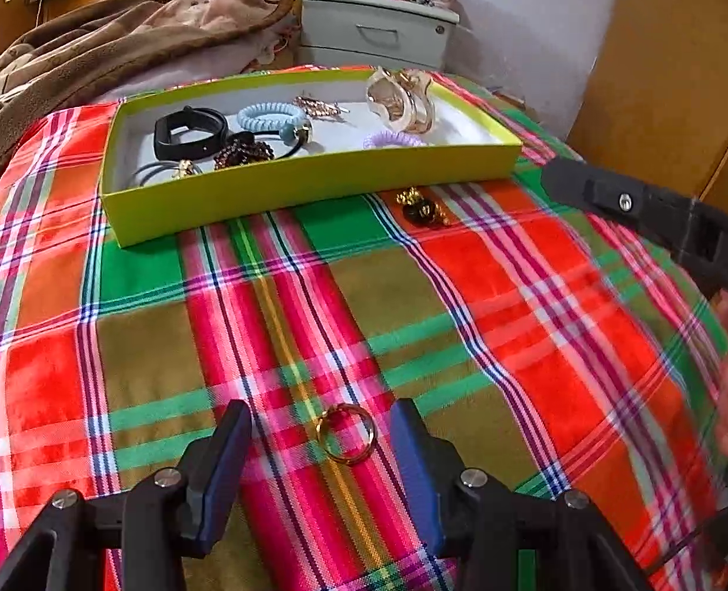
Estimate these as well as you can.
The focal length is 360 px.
Operator: Is the point at (x=438, y=456) or is the yellow-green tray at pixel (x=313, y=187) the farther one from the camera? Tell me briefly.
Robot: It's the yellow-green tray at pixel (x=313, y=187).
Operator: Distance from the point at (x=126, y=272) to the point at (x=438, y=456)? Tell me briefly.
Robot: 158 mm
Operator: If I drew a straight line from the yellow-green tray at pixel (x=313, y=187) to the point at (x=110, y=234), how long would it be? Tell me briefly.
Robot: I get 117 mm.
Operator: is the point at (x=110, y=234) more distant from the lens than the point at (x=56, y=171)
Return a boolean.
Robot: false
